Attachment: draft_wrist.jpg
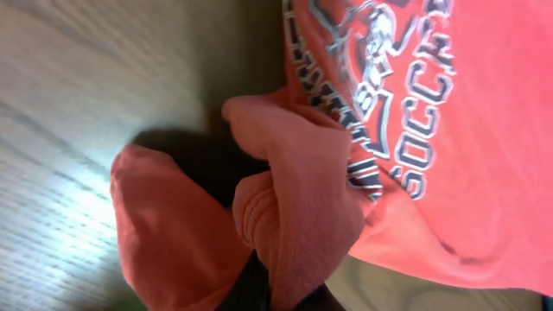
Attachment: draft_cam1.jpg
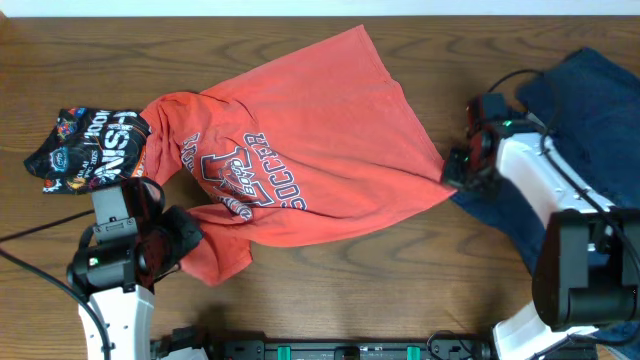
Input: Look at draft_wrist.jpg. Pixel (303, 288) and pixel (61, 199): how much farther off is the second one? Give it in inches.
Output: ~5.0 inches.
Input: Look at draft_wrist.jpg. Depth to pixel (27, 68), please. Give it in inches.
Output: ~6.7 inches.
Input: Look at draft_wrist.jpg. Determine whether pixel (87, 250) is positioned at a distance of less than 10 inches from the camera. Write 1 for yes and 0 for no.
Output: 1
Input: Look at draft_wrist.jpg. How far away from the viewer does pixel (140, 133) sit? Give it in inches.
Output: ~7.8 inches.
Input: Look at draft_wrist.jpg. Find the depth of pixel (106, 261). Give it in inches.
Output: ~8.1 inches.
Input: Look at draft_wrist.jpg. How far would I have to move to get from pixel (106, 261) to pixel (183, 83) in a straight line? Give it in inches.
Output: ~5.6 inches.
